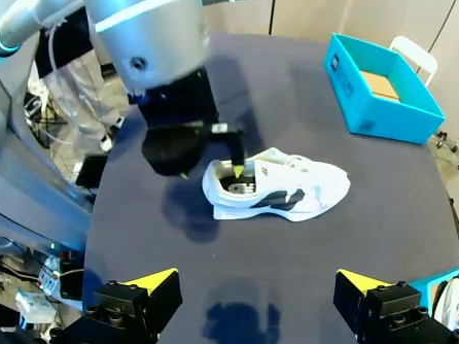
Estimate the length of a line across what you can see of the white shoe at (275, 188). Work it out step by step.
Physical span ≈ 12.2 cm
Opposite edges: (275, 214), (276, 148)
Apparent span = √((276 - 275)² + (214 - 148)²) = 66 px
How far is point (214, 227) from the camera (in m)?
0.413
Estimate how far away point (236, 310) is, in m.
0.350
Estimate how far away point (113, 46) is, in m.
0.115
